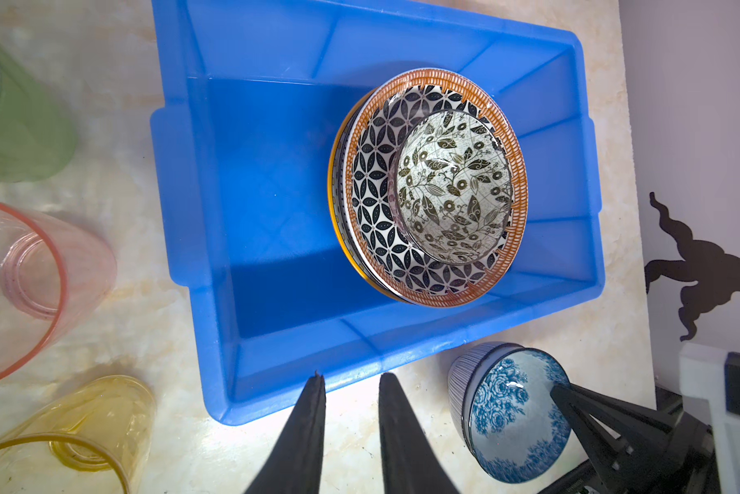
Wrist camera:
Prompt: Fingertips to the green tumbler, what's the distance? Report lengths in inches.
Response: I'd put it at 9.4 inches.

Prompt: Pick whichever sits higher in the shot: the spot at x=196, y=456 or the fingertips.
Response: The fingertips are higher in the shot.

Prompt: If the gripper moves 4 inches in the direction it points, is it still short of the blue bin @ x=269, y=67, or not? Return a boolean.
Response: True

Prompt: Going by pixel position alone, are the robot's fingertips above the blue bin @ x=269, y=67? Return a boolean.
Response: False.

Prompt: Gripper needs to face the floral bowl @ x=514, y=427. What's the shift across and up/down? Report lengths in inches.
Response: 7.0 inches right and 8.6 inches down, then it's aligned.

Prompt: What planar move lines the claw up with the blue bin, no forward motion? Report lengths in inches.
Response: Shift it 2.5 inches left and 4.0 inches up.

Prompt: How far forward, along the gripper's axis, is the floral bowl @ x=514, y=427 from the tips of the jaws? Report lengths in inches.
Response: I'd say 4.6 inches.

